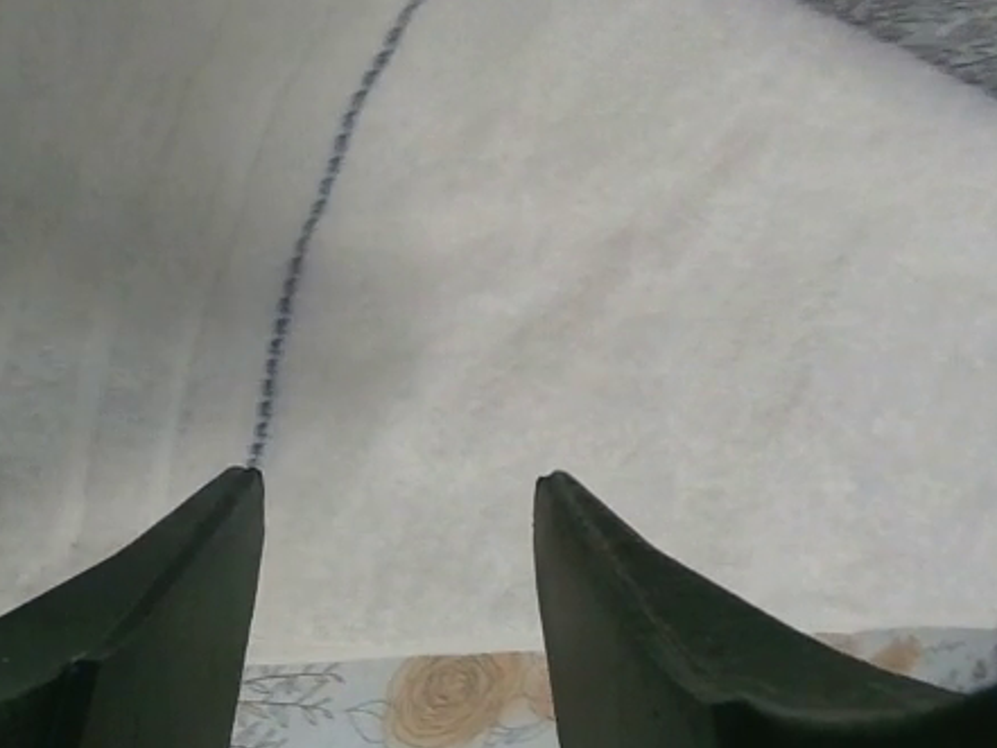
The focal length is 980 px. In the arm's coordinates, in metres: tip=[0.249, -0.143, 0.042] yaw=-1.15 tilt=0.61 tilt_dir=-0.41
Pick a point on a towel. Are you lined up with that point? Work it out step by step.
Towel: pixel (333, 175)
Going straight down, the gripper lands at: (305, 386)
Offset right in the picture ~ 0.006 m
Offset up in the picture ~ 0.039 m
Picture right, in the arm's axes = (cos(yaw), sin(yaw)) = (cos(-1.15), sin(-1.15)) = (0.408, -0.913)
Picture up, in the arm's axes = (-sin(yaw), cos(yaw)) = (0.913, 0.408)
Move = offset right * picture right + offset up * picture up = 0.006 * (0.408, -0.913) + 0.039 * (0.913, 0.408) = (0.038, 0.010) m
Goal = tip + move = (0.249, -0.143) + (0.038, 0.010) = (0.287, -0.133) m
Distance to move = sqrt(0.038**2 + 0.010**2) = 0.039 m
Lined up (within 0.02 m)? 0.039 >= 0.02, so no
